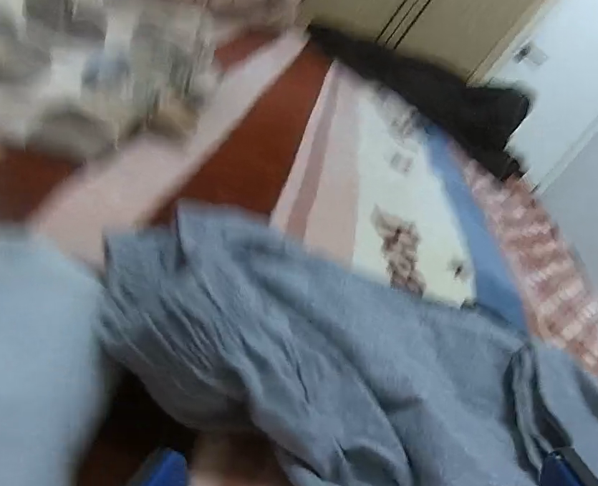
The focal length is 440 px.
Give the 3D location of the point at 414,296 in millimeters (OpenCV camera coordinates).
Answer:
(83, 38, 308)

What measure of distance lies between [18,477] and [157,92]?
33.2 centimetres

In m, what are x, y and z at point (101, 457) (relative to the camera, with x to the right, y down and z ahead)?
(-0.079, 0.076, 0.141)

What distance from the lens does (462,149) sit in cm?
86.1

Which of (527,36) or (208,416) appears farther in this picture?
(527,36)

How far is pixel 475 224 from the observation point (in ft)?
1.84

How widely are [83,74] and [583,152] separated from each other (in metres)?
3.00

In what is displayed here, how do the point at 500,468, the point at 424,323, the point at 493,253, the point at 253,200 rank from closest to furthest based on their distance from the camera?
the point at 500,468, the point at 424,323, the point at 253,200, the point at 493,253

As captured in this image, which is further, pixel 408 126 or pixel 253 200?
pixel 408 126

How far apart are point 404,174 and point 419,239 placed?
0.16 meters

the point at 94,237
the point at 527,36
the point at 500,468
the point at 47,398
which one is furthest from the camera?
the point at 527,36

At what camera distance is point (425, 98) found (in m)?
0.91

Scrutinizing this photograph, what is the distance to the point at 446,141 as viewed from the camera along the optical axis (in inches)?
34.28

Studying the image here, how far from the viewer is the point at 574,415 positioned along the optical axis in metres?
0.28

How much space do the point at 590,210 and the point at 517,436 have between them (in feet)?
8.30

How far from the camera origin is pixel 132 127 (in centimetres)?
34.7

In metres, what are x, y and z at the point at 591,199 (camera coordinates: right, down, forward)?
(1.737, -0.342, 2.232)

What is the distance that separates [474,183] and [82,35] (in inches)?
25.56

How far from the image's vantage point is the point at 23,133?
0.27 meters

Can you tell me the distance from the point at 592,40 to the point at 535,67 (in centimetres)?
45.0

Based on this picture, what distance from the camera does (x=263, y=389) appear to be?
155 millimetres

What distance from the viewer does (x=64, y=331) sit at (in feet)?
0.42

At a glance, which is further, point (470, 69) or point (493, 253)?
point (470, 69)
